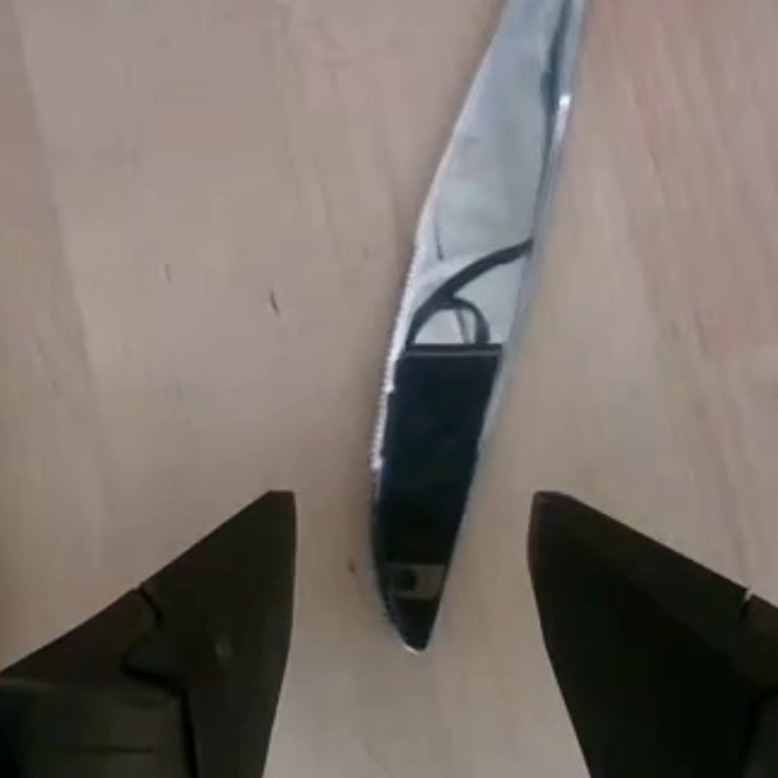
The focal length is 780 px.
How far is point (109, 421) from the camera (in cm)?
13.4
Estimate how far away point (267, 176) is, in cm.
13.3
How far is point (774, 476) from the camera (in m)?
0.121
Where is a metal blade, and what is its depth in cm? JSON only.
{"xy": [493, 186], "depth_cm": 12.8}
